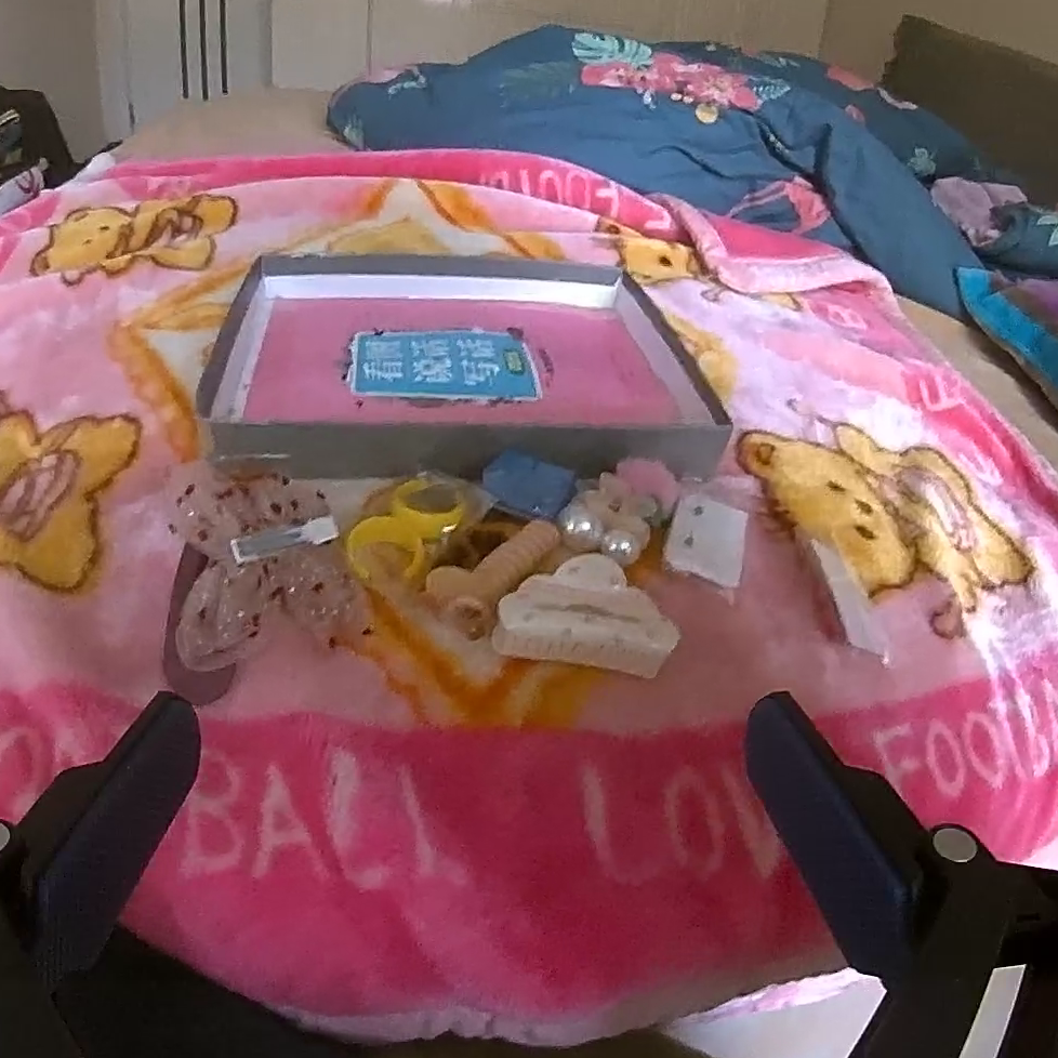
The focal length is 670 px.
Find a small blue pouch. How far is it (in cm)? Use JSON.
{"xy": [525, 483], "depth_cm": 33.4}
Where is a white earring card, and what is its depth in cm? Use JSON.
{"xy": [709, 540], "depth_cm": 32.9}
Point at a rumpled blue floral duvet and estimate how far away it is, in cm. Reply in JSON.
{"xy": [687, 123], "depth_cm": 64.8}
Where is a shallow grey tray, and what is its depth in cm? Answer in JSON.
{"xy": [460, 455], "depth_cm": 35.6}
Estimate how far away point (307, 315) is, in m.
0.487
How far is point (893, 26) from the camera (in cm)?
170.2
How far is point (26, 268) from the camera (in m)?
0.498
